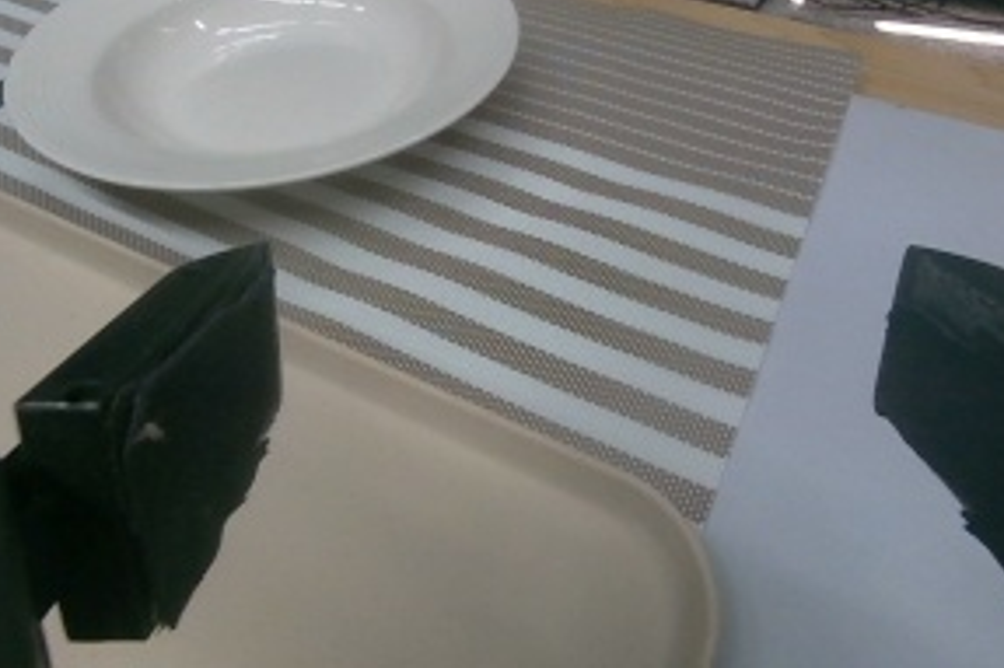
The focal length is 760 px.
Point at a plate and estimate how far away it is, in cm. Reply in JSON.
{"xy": [260, 61], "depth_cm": 36.4}
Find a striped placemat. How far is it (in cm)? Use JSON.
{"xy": [547, 260], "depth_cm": 27.7}
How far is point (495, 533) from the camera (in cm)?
20.2
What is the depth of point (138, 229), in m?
0.291
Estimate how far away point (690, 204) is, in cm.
29.8
